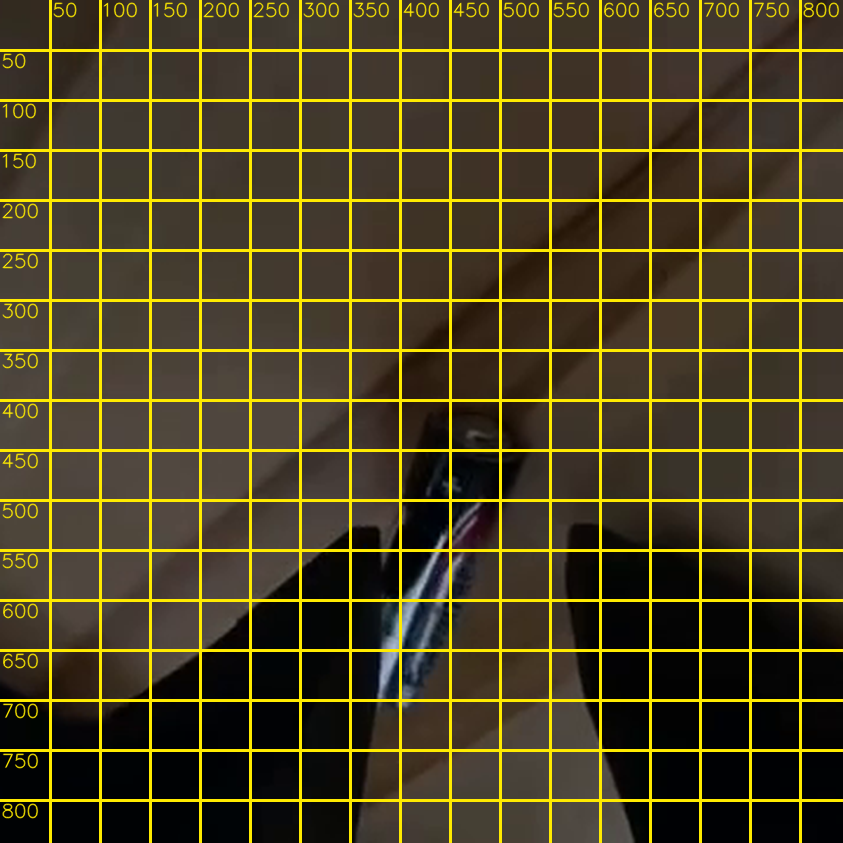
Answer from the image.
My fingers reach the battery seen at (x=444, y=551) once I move 5 millimetres left, 3 millimetres up and 3 millimetres back.
